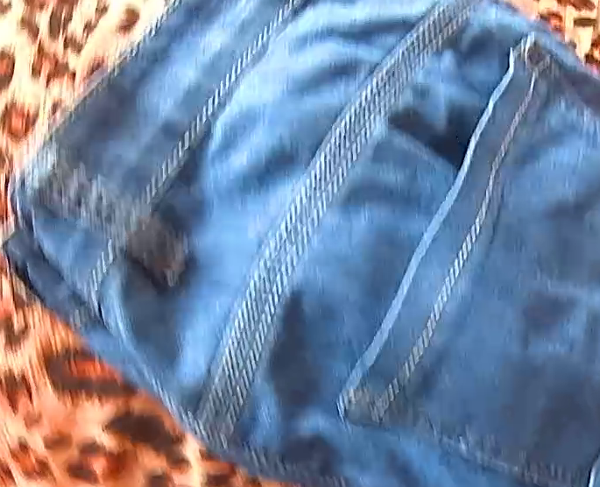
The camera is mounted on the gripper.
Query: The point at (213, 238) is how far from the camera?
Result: Approximately 18 cm
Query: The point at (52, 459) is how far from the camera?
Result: Approximately 18 cm
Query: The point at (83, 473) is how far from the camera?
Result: Approximately 18 cm
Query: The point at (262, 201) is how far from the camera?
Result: Approximately 18 cm
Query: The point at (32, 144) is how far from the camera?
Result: Approximately 19 cm
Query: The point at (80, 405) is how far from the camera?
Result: Approximately 18 cm
